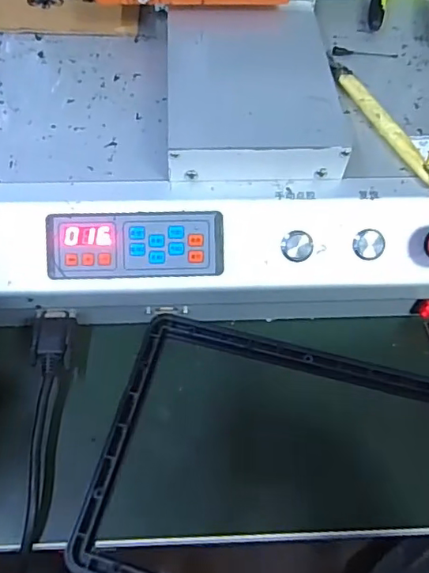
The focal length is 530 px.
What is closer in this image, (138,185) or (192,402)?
(138,185)

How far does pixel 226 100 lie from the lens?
359mm

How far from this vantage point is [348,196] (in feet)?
1.182

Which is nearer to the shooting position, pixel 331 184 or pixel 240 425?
pixel 331 184

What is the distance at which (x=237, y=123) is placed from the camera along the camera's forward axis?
350 millimetres

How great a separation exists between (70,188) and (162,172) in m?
0.063

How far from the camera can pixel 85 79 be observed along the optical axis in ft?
1.342

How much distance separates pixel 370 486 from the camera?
1.264 ft

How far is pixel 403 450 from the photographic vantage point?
0.383 meters

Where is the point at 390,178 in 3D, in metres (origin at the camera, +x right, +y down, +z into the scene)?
(0.123, -0.076, 0.369)

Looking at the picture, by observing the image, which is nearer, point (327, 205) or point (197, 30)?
point (327, 205)

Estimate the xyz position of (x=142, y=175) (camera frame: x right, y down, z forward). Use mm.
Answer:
(-50, -77, 360)

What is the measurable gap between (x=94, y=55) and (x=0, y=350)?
0.819 ft

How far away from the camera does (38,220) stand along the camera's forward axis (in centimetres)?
34.8

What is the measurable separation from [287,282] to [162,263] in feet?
0.284

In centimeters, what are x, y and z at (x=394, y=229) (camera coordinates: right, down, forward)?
(12.3, -3.9, 36.4)

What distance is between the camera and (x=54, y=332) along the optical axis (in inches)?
15.80

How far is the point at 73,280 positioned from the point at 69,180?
6.8 cm

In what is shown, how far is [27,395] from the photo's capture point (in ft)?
1.285

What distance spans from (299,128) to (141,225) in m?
0.123

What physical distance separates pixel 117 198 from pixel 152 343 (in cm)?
12.1
